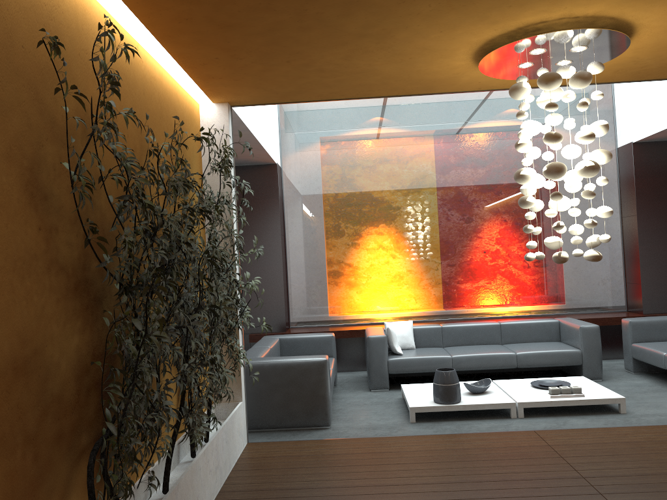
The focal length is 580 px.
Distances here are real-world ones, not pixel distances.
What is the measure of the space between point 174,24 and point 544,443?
161 inches

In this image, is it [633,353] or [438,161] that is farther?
[438,161]

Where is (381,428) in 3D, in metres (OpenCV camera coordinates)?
(0.44, 1.65, 5.36)

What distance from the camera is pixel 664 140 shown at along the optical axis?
8.04m

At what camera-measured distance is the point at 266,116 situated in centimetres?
740

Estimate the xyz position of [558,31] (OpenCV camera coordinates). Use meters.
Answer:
(1.41, -1.37, 3.61)

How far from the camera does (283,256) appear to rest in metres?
8.31

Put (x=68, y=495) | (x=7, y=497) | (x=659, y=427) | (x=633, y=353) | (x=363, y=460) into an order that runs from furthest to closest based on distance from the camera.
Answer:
(x=633, y=353) > (x=659, y=427) > (x=363, y=460) > (x=68, y=495) > (x=7, y=497)

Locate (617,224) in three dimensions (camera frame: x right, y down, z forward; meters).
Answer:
(4.19, -0.37, 8.51)

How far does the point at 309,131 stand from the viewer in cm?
869

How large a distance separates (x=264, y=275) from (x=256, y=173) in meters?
1.45

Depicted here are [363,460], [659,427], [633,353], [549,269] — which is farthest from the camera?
[549,269]

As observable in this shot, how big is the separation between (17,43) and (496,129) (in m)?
7.38

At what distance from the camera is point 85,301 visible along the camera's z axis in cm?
272

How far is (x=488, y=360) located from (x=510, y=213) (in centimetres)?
268

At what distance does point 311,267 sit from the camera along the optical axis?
8654 mm

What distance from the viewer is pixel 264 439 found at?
5188 millimetres

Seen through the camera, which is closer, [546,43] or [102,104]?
[102,104]

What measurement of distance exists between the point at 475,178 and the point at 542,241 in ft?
4.48

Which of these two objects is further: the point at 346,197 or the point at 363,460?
the point at 346,197

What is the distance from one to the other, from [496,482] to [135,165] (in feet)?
10.1

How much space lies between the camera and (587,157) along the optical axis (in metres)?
4.13

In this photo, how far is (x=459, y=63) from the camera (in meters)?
4.33
